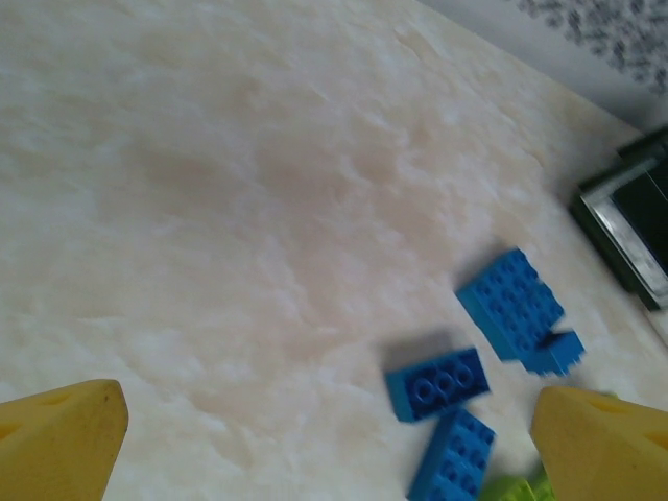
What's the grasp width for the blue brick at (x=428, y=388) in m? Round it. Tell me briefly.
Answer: I'd say 0.03 meters.
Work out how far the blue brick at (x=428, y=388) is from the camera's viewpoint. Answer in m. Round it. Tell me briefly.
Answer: It's 0.26 meters away.
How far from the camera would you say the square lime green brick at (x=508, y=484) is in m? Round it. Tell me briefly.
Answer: Approximately 0.26 meters.
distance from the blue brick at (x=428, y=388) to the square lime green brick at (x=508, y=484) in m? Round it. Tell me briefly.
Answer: Around 0.08 meters.
